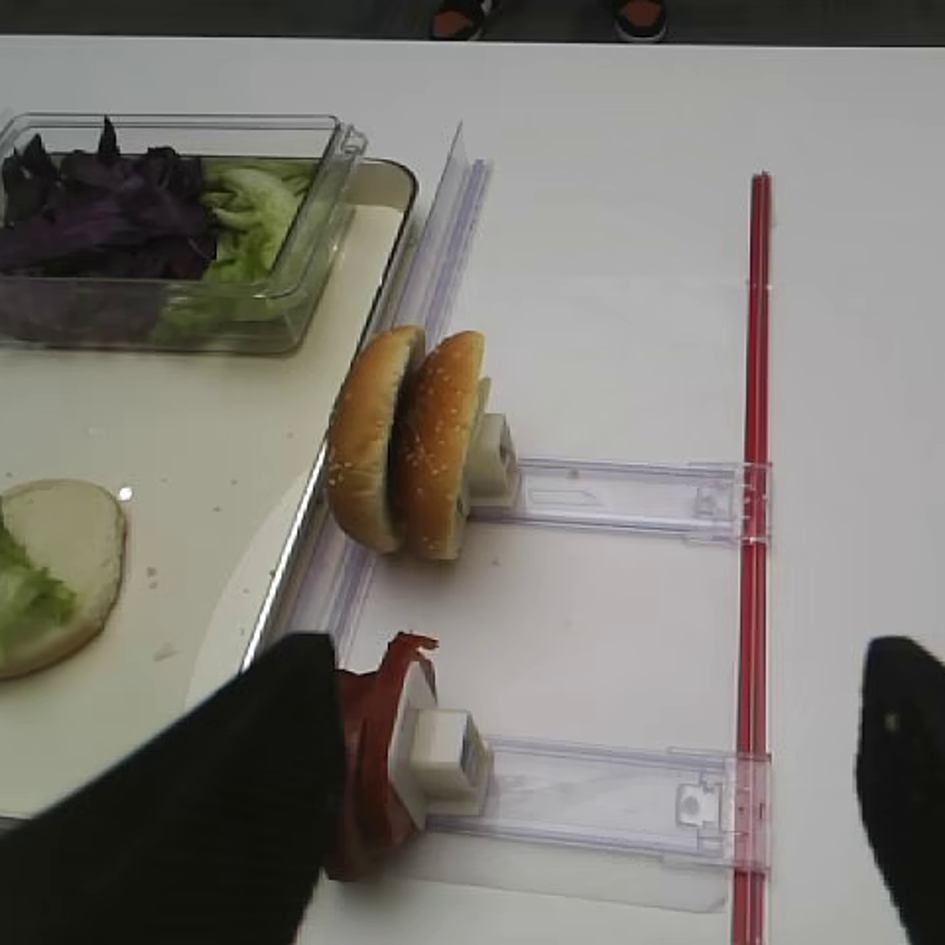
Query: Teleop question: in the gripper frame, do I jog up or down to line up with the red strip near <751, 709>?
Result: Down.
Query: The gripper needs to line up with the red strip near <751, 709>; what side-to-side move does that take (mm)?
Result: Right by 56 mm.
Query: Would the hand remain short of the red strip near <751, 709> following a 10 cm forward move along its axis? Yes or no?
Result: Yes.
